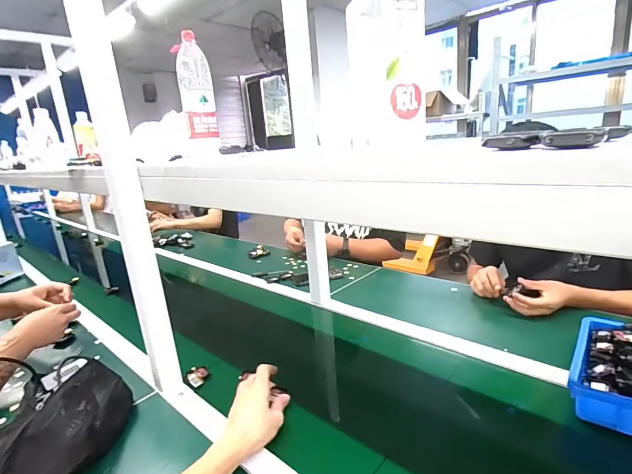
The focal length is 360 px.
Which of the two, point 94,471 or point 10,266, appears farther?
point 10,266

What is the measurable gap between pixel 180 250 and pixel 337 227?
0.78m

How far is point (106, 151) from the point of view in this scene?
564 mm

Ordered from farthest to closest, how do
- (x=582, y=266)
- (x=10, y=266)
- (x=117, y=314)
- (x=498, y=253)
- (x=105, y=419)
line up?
(x=10, y=266) > (x=117, y=314) > (x=498, y=253) > (x=582, y=266) > (x=105, y=419)

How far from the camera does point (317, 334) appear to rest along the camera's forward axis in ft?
3.33

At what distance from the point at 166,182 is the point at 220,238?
1499mm

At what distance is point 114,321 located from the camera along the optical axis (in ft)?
4.21

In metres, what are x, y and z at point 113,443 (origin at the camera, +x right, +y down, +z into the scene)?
(-0.322, 0.328, 0.579)

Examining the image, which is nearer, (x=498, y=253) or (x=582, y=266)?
(x=582, y=266)

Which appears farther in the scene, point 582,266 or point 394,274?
point 394,274

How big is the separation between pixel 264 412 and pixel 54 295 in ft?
2.27

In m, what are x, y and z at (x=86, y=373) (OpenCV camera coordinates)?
(-0.404, 0.240, 0.643)

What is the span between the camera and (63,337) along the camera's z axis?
91.0 cm

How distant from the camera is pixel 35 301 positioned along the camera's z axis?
929 millimetres

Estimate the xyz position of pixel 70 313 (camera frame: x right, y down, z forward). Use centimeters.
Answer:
(-55.6, 17.4, 82.5)

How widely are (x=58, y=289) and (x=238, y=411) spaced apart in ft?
2.17

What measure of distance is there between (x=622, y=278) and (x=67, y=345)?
1396 millimetres

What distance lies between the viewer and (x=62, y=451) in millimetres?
520

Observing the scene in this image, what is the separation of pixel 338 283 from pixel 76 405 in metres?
0.72

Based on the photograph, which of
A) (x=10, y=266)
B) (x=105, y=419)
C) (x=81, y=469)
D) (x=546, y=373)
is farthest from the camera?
(x=10, y=266)

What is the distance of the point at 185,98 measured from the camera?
94.8 centimetres

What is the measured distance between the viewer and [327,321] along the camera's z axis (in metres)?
1.02

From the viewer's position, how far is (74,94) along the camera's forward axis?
223.3 cm
